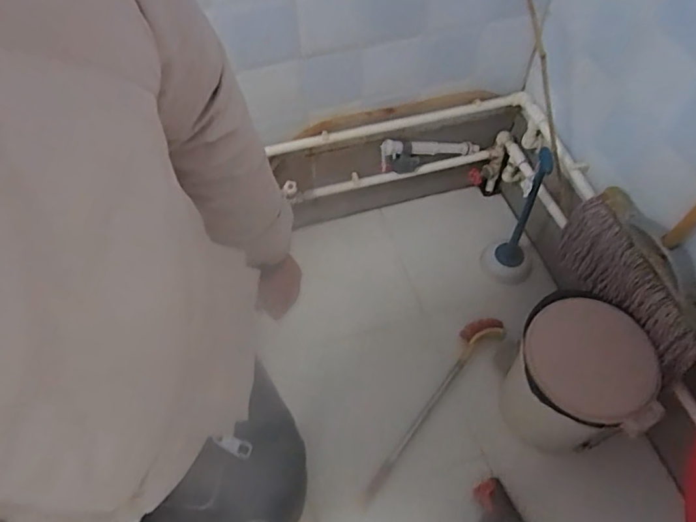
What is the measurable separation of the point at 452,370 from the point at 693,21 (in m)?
0.888

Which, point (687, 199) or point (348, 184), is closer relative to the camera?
point (687, 199)

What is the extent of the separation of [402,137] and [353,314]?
483 mm

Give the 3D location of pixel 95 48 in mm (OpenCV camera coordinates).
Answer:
(-82, -69, 169)

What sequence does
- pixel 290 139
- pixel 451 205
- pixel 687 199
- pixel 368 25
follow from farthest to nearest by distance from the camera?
pixel 451 205, pixel 290 139, pixel 368 25, pixel 687 199

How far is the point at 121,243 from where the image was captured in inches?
7.24

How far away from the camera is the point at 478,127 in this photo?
141.1 centimetres

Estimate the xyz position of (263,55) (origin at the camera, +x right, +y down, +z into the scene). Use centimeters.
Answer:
(-18.1, -44.3, 112.9)

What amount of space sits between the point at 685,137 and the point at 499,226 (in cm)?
61.0

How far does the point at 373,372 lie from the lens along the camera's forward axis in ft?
4.344

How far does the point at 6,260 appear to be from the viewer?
15.3cm

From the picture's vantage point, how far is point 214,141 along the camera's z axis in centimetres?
41.2

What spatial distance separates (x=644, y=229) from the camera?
1042mm

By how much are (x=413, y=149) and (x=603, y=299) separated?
0.607 meters

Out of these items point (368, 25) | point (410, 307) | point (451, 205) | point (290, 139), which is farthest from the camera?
point (451, 205)

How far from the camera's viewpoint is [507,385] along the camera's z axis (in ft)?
4.238

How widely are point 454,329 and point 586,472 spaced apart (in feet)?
1.451

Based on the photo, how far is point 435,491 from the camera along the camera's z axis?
1171mm

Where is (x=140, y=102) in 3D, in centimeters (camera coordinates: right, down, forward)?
(-7.4, -5.7, 18.8)

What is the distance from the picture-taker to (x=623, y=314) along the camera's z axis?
3.495 feet

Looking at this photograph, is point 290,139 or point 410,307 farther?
point 410,307

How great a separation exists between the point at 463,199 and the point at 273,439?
0.929 metres

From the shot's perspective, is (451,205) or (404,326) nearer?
(404,326)
